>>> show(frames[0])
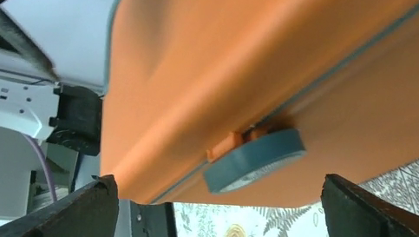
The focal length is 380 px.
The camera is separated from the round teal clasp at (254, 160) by 13.5cm.
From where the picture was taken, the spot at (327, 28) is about 9.8cm away.
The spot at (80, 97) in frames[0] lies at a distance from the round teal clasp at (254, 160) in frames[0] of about 46.3cm.
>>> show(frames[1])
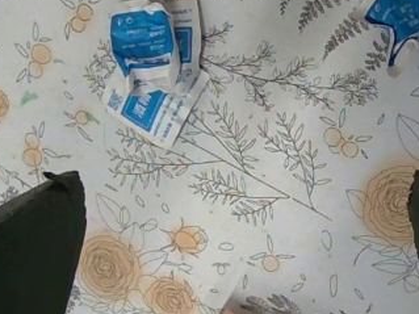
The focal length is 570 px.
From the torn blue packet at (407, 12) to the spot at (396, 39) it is 1.4cm.
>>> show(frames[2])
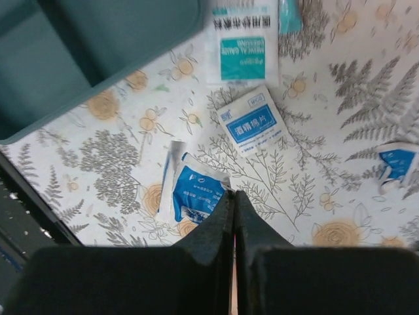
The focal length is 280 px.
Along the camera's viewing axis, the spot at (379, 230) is 25.7cm out.
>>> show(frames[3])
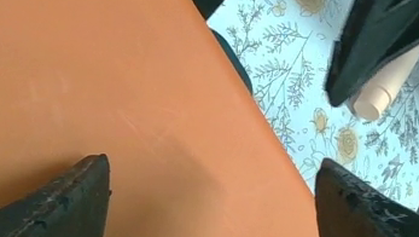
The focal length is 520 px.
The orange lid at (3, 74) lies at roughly 14.1cm from the camera.
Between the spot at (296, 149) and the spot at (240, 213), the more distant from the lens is the spot at (296, 149).
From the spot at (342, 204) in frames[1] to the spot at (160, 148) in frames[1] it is 10.2cm.
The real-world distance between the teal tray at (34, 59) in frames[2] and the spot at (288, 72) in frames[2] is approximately 21.4cm.
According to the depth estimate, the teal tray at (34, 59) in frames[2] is 25.4cm from the camera.
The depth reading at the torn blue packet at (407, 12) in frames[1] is 25.4cm.
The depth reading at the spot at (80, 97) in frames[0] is 54.8cm.
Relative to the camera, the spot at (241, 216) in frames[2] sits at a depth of 10.2cm.
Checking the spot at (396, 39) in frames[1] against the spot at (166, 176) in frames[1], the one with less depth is the spot at (396, 39) in frames[1].
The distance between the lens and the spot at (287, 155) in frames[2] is 24.7cm.
